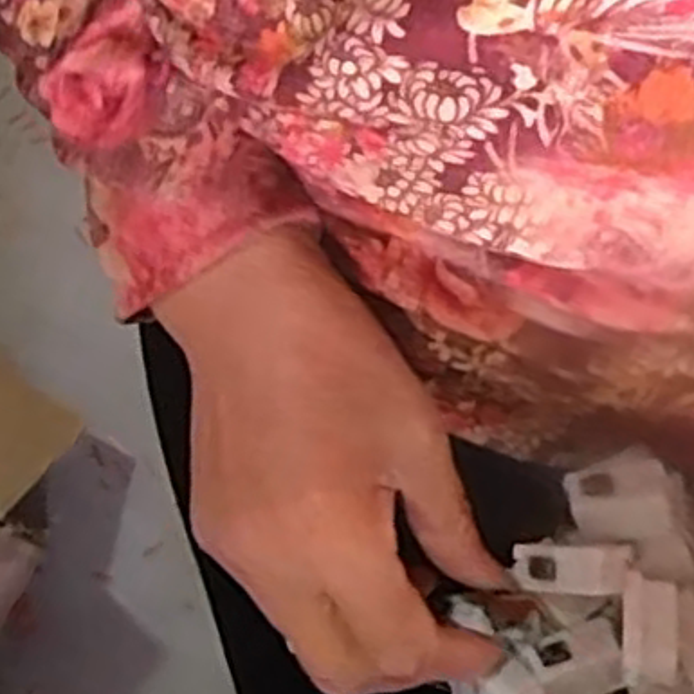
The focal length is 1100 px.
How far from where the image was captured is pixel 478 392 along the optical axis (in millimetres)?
344

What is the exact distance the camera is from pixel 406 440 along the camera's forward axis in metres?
0.299

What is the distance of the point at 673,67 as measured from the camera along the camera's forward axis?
0.684 feet

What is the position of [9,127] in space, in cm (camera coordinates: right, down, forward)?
(-31.3, -20.4, 100.7)

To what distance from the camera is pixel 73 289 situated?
95.0 cm

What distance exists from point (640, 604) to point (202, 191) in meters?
0.163

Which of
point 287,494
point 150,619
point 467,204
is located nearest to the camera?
point 467,204

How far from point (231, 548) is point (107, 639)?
682mm

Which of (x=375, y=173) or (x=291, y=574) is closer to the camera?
(x=375, y=173)

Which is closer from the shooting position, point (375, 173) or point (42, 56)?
point (375, 173)

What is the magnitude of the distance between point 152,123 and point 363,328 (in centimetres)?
8.3

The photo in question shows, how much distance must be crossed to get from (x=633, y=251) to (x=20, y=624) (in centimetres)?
78.5

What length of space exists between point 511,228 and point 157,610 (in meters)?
0.750

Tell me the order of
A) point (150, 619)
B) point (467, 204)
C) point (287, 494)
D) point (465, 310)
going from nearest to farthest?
1. point (467, 204)
2. point (287, 494)
3. point (465, 310)
4. point (150, 619)

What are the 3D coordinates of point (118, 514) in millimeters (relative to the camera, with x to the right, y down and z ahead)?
(-200, 146, 937)

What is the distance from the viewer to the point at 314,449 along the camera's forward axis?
0.286 metres

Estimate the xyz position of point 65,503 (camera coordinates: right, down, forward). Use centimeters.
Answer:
(-24.3, 13.6, 92.6)

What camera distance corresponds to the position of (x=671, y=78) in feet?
0.688

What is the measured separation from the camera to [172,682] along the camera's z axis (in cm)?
91.3

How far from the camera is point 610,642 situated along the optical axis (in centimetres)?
31.5

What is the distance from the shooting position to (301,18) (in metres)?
0.226

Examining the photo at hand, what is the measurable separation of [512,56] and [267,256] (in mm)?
111

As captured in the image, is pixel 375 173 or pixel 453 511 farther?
pixel 453 511
